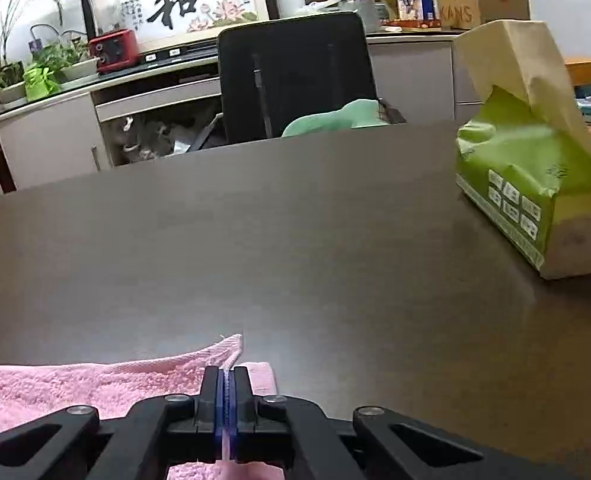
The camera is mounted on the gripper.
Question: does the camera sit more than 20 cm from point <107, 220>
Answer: yes

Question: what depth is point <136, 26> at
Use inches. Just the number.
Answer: 70.3

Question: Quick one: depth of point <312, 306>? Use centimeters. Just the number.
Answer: 23.5

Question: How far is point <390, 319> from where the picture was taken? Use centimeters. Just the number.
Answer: 21.9

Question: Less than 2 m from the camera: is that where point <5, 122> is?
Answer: yes

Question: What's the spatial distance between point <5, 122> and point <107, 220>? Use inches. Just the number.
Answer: 55.9

